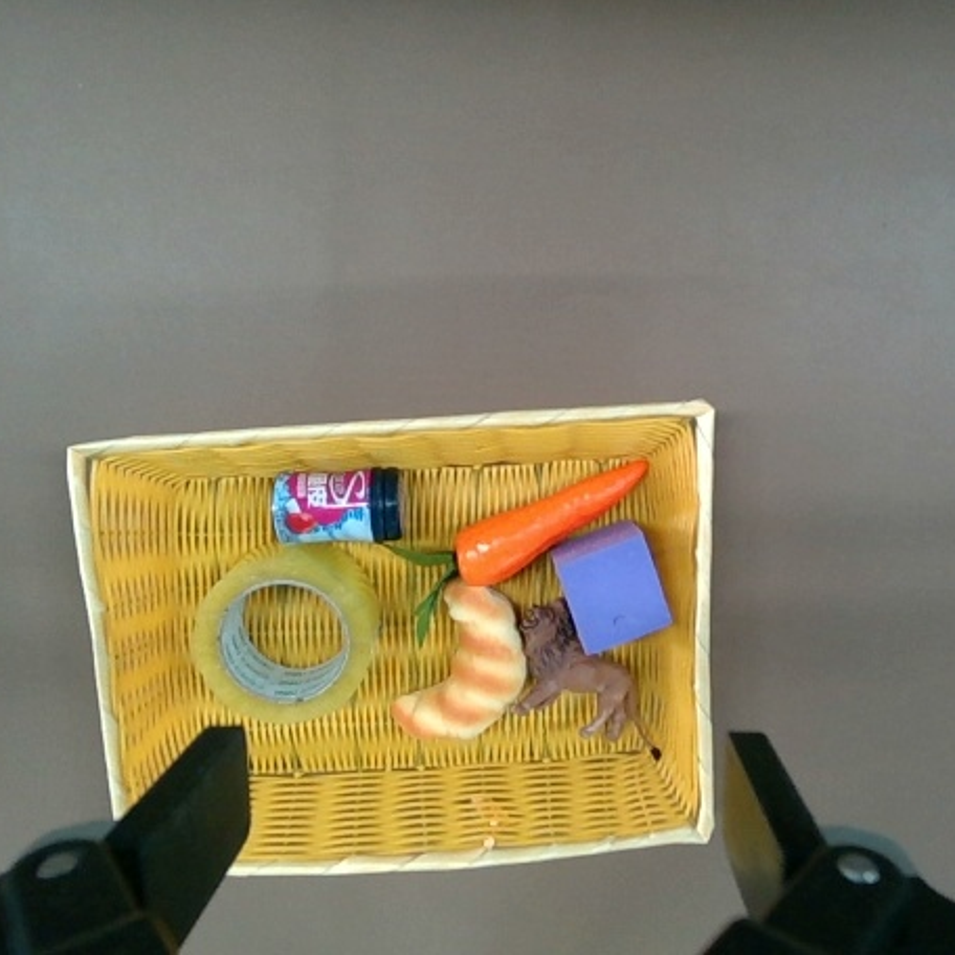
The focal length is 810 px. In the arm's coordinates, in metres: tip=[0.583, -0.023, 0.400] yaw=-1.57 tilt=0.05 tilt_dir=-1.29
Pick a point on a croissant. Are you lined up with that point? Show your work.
Croissant: at (470, 667)
Where the gripper would land: (496, 485)
Gap right in the picture: about -0.020 m
Gap up in the picture: about -0.118 m
Picture right, in the arm's axes = (cos(yaw), sin(yaw)) = (cos(-1.57), sin(-1.57)) = (0.001, -1.000)
Picture up, in the arm's axes = (-sin(yaw), cos(yaw)) = (1.000, 0.001)
Move = gap right * picture right + gap up * picture up = -0.020 * (0.001, -1.000) + (-0.118) * (1.000, 0.001) = (-0.118, 0.020) m
New position = tip + move = (0.583, -0.023) + (-0.118, 0.020) = (0.465, -0.003) m
Distance to move = sqrt((-0.118)^2 + 0.020^2) = 0.120 m
Lined up (within 0.02 m)? 0.120 >= 0.02, so no
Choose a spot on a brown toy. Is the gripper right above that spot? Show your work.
Brown toy: at (576, 683)
Where the gripper would land: (496, 485)
Gap right in the picture: about 0.052 m
Gap up in the picture: about -0.134 m
Picture right, in the arm's axes = (cos(yaw), sin(yaw)) = (cos(-1.57), sin(-1.57)) = (0.001, -1.000)
Picture up, in the arm's axes = (-sin(yaw), cos(yaw)) = (1.000, 0.001)
Move = gap right * picture right + gap up * picture up = 0.052 * (0.001, -1.000) + (-0.134) * (1.000, 0.001) = (-0.134, -0.052) m
New position = tip + move = (0.583, -0.023) + (-0.134, -0.052) = (0.449, -0.075) m
Distance to move = sqrt((-0.134)^2 + (-0.052)^2) = 0.144 m
Lined up (within 0.02 m)? 0.144 >= 0.02, so no
